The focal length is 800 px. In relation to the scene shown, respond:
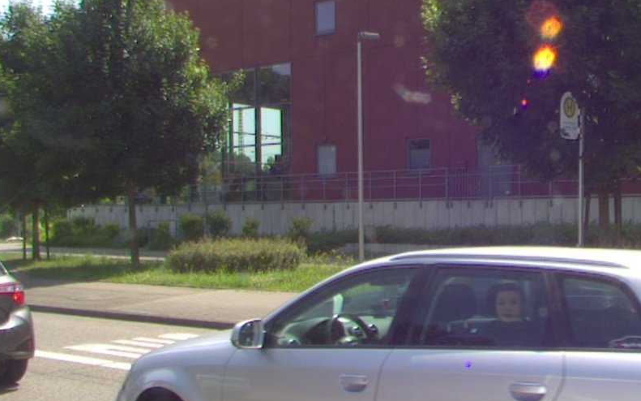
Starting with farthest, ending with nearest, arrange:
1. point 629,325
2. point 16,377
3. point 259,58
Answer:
1. point 259,58
2. point 16,377
3. point 629,325

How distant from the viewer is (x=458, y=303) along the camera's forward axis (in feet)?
12.4

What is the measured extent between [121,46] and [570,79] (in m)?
14.9

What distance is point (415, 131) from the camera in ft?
103

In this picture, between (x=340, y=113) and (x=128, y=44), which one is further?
(x=340, y=113)

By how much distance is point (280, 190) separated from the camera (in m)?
38.0

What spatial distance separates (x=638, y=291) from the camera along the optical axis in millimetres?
3033

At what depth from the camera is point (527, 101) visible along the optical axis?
13020 millimetres

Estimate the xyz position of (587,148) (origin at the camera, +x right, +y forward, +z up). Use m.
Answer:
(4.68, 13.42, 0.88)

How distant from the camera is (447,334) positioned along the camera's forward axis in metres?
4.06

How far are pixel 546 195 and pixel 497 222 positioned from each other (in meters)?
2.20

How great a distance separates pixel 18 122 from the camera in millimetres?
26237

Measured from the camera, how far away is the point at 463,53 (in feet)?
43.6

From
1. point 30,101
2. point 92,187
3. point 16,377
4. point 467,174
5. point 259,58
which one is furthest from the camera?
point 259,58

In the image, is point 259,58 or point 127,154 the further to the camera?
point 259,58

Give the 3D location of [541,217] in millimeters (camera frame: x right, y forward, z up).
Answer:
(7261, 25417, -513)

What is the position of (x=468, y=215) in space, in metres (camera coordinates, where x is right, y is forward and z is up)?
(5.19, 27.43, -0.48)

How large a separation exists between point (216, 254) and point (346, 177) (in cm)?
1386

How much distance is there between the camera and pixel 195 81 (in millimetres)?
23994

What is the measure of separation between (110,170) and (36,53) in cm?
387

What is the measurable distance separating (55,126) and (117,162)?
182 cm

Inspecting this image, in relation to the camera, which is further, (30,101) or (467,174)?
(467,174)

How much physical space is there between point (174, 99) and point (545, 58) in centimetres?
1347
